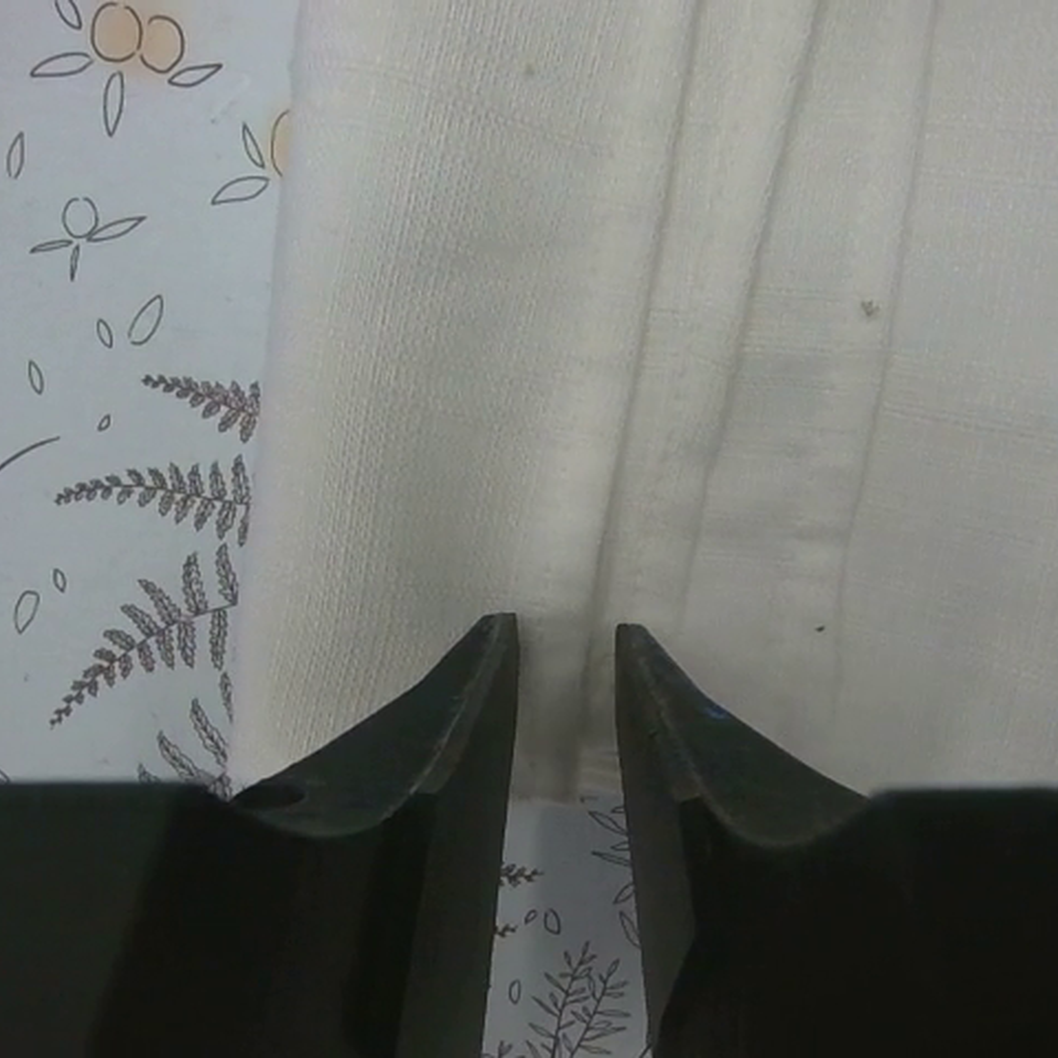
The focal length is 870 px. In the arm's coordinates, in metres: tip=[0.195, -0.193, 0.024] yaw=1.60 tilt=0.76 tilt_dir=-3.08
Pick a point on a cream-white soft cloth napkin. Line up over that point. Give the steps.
Cream-white soft cloth napkin: pixel (840, 342)
Spot straight below the gripper: (563, 640)
Offset right in the picture ~ 0.044 m
Offset up in the picture ~ 0.050 m
Picture right, in the arm's axes = (cos(yaw), sin(yaw)) = (cos(1.60), sin(1.60)) = (-0.029, 1.000)
Picture up, in the arm's axes = (-sin(yaw), cos(yaw)) = (-1.000, -0.029)
Move = offset right * picture right + offset up * picture up = 0.044 * (-0.029, 1.000) + 0.050 * (-1.000, -0.029) = (-0.051, 0.043) m
Goal = tip + move = (0.195, -0.193) + (-0.051, 0.043) = (0.144, -0.150) m
Length of the move = sqrt((-0.051)**2 + 0.043**2) = 0.067 m
Lined up to begin with (within 0.02 m)? 0.067 >= 0.02, so no
